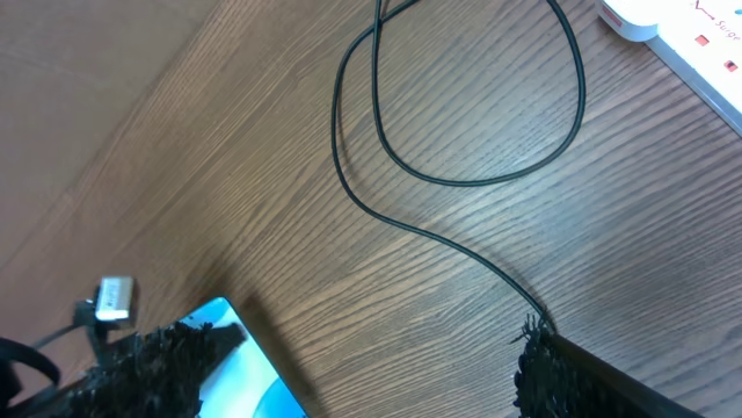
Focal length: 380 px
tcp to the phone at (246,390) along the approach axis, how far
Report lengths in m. The phone at (246,390) is 0.179 metres ahead.
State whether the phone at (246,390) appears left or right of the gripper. left
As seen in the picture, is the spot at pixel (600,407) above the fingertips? No.
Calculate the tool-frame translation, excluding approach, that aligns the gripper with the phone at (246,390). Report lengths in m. You'd move 0.117 metres to the left and 0.236 metres down.
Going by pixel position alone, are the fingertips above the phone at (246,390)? Yes.
